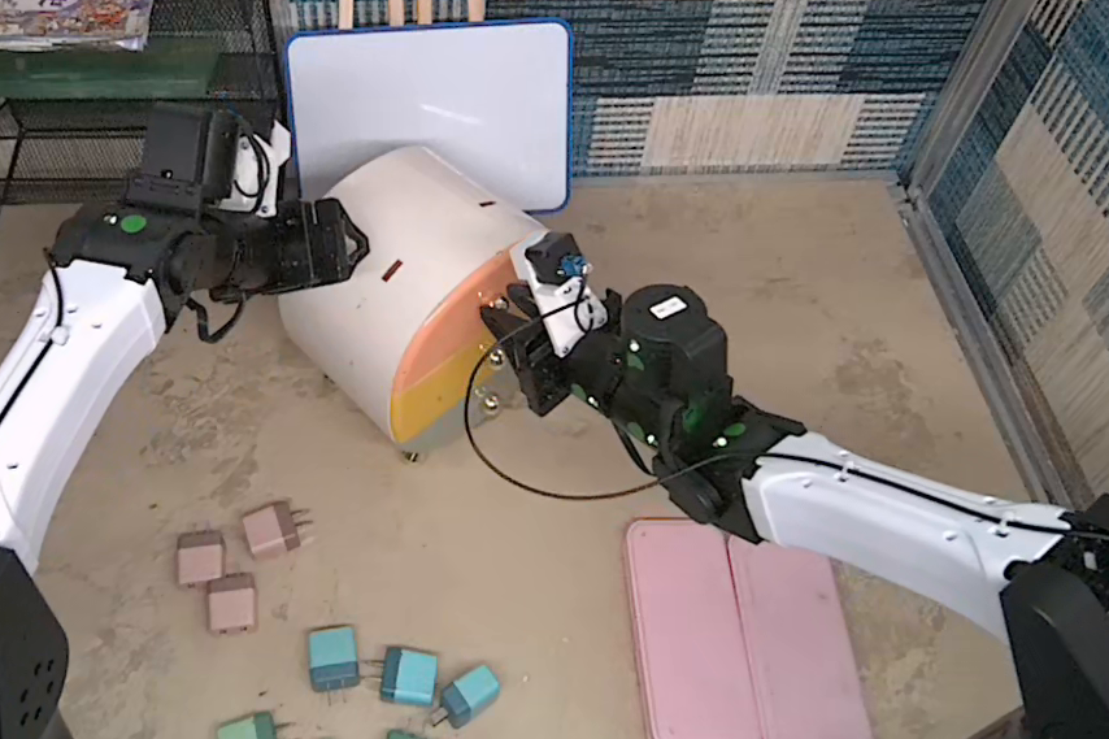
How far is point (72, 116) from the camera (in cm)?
117.3
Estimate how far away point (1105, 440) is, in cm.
95.4
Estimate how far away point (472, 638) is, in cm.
87.6
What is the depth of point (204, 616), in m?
0.876
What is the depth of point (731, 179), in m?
1.263
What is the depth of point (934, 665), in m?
0.865
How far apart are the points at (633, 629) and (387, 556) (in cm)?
23.8
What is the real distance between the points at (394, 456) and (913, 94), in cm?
75.8
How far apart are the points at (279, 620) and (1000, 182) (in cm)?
91.9
